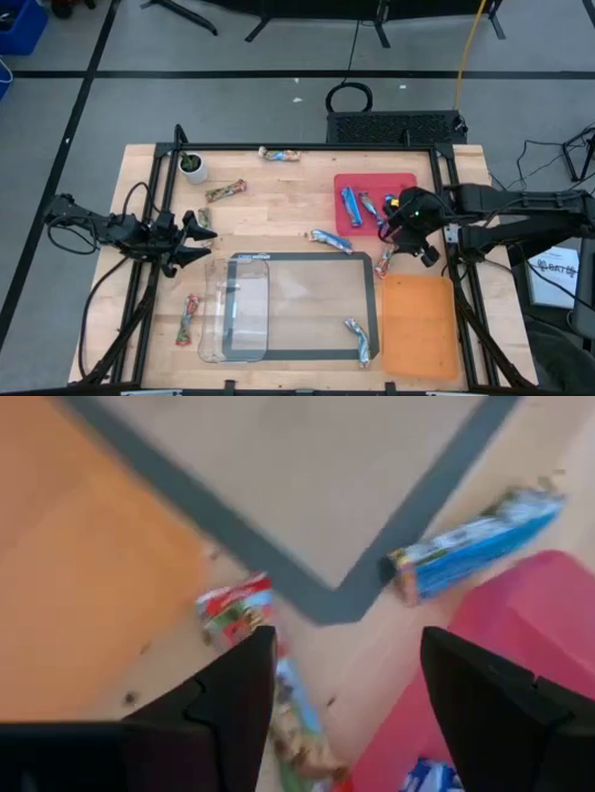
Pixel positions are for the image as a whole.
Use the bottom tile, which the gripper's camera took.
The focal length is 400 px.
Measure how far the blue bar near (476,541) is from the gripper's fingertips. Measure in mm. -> 178 mm
